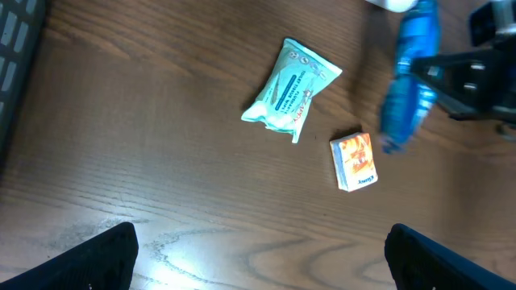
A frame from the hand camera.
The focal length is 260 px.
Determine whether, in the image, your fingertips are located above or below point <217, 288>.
The fingertips appear above point <217, 288> in the image.
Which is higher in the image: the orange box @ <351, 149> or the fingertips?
The orange box @ <351, 149> is higher in the image.
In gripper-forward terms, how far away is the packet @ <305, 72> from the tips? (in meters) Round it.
0.26 m.
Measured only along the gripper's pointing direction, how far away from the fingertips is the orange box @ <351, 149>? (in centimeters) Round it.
Around 25 cm to go.
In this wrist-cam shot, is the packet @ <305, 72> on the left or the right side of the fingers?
For the packet @ <305, 72>, it's right.
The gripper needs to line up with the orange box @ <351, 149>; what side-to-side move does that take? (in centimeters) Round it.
13 cm to the right, approximately.
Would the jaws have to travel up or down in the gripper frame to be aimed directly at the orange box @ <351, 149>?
The gripper should go down.
